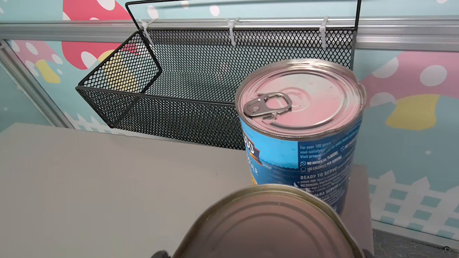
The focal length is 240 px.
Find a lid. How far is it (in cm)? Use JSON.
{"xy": [300, 97], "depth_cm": 15.7}
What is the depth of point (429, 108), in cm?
37.1
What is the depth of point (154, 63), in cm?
45.5
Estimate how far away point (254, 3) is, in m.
0.37
